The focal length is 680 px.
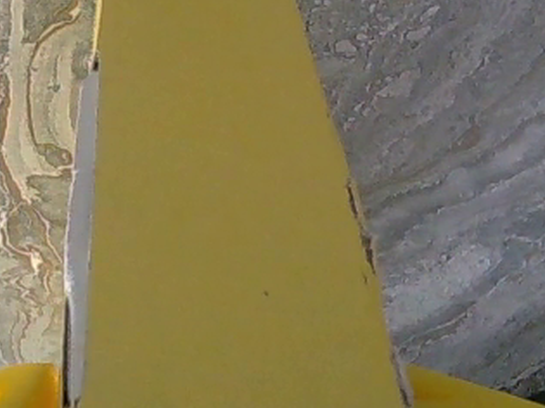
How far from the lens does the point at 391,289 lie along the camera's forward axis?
254mm

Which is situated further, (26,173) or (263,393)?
(26,173)

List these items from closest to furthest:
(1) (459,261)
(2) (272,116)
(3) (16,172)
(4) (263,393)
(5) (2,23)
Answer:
(4) (263,393), (2) (272,116), (5) (2,23), (3) (16,172), (1) (459,261)

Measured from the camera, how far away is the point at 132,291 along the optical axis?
68 mm

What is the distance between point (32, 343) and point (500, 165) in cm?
16.3

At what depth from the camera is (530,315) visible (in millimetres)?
296

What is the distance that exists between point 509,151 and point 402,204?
34 mm

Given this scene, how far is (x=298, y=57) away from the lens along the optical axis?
0.096 metres

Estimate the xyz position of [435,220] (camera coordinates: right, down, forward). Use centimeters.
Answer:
(5.1, 0.5, 22.3)

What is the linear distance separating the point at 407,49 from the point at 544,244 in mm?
120

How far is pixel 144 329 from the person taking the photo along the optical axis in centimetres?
6.5

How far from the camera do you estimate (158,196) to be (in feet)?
0.248

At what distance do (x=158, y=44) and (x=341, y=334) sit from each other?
0.157 feet

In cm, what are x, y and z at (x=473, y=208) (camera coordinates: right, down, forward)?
(6.2, 0.1, 22.3)

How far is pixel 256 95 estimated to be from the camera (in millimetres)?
89

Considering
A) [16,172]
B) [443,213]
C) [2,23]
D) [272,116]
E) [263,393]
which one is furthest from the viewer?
[443,213]

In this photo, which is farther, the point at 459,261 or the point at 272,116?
the point at 459,261

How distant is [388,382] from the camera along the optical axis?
2.64 inches

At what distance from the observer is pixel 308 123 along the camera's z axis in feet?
0.284

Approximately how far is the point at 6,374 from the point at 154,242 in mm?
29

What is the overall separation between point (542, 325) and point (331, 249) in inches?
10.19

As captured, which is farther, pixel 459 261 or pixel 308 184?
pixel 459 261

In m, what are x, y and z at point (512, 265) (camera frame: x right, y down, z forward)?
(0.085, 0.021, 0.258)
